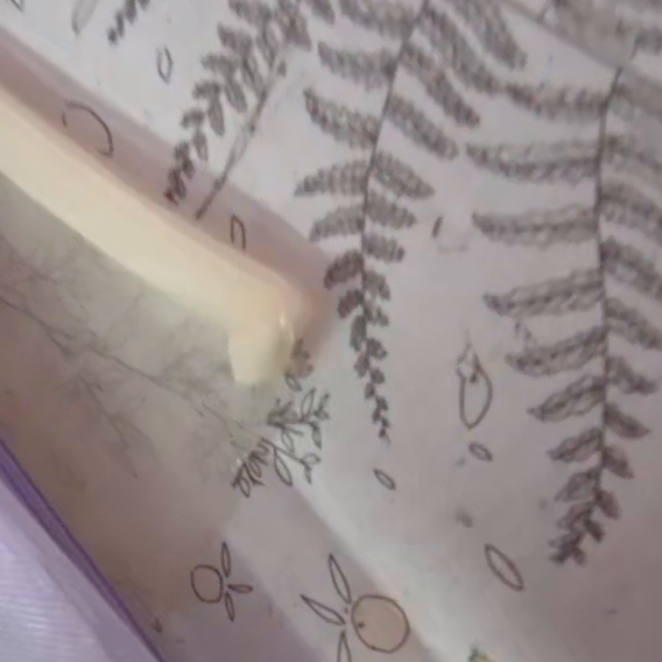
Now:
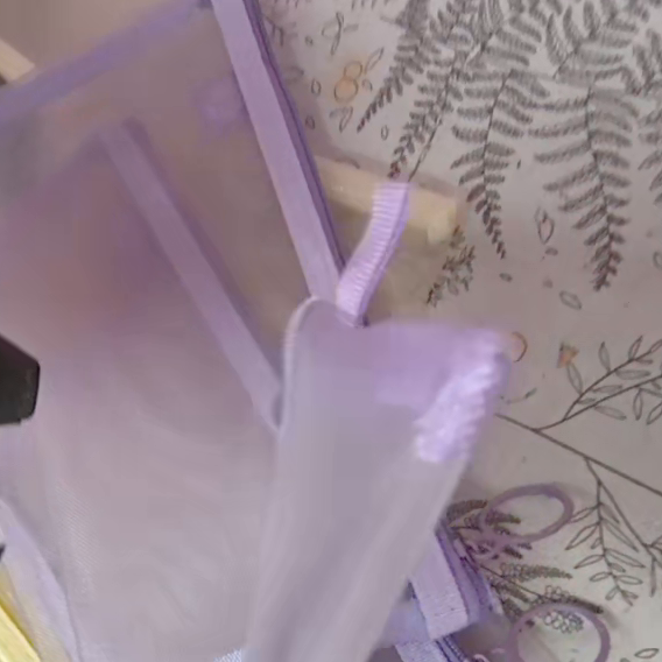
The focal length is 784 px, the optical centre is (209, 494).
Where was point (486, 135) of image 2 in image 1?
[376, 134]
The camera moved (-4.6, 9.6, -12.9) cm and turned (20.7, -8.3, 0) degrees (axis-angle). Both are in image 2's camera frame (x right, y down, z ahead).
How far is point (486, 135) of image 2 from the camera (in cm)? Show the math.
In image 1: (376, 134)
Lens distortion: small, but non-square pixels can throw off triangulation
Depth by eye ~ 23.9 cm
